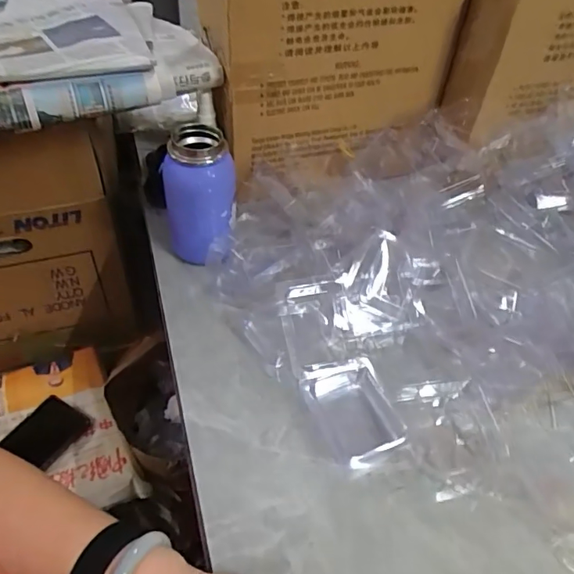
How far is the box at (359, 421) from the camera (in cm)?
43.6
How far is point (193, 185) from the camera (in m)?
0.486
